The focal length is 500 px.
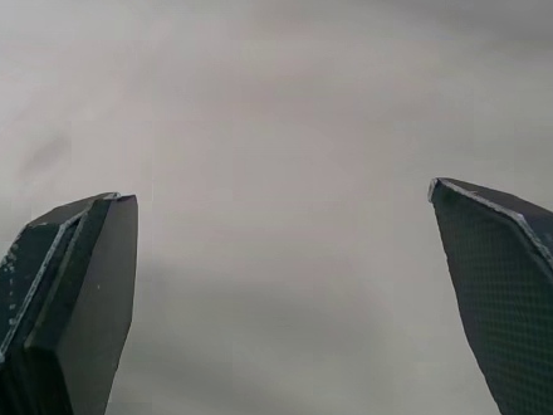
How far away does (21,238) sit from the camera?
6.7 centimetres

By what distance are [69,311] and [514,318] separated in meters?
0.062

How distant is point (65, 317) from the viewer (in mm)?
60

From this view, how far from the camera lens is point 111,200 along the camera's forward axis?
0.079 meters

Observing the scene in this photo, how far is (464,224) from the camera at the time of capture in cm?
8.9

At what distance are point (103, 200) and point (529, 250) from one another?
0.208 ft

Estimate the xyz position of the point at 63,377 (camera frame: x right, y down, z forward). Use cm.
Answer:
(-2.6, 2.0, 5.8)

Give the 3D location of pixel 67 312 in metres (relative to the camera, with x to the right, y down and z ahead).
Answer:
(-0.026, 0.013, 0.060)

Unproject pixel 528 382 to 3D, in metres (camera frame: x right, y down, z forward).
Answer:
(0.035, 0.024, 0.073)

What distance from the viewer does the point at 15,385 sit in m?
0.056

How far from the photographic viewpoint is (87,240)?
0.227 ft

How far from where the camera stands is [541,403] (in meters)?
0.070

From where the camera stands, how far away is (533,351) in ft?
0.234

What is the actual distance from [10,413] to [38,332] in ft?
0.034

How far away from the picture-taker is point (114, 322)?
7.7 cm
